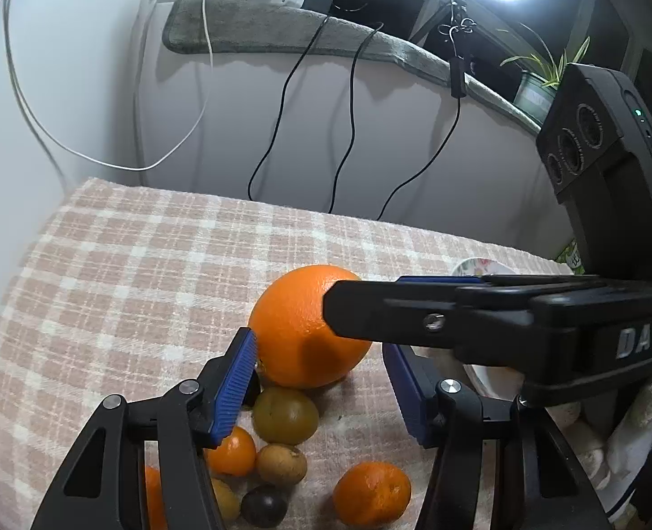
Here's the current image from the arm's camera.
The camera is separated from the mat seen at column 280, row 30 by 253 millimetres.
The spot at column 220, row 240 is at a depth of 209 millimetres.
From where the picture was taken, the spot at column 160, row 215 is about 204 millimetres away.
